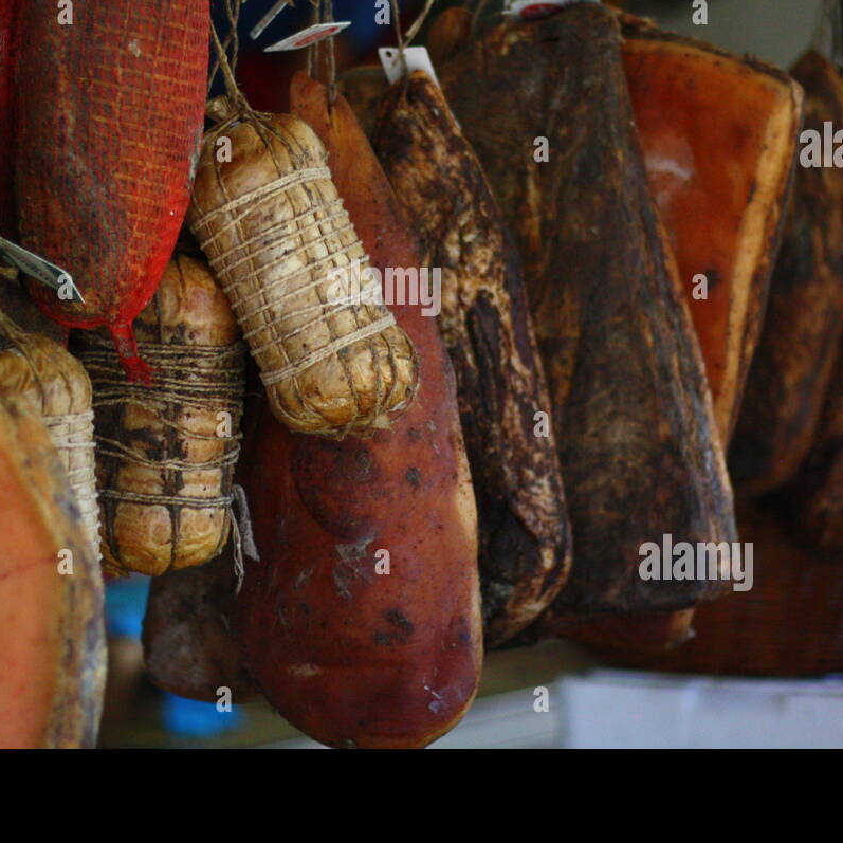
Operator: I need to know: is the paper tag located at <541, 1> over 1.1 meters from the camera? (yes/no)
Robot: yes
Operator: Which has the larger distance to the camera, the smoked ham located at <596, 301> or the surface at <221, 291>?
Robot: the smoked ham located at <596, 301>
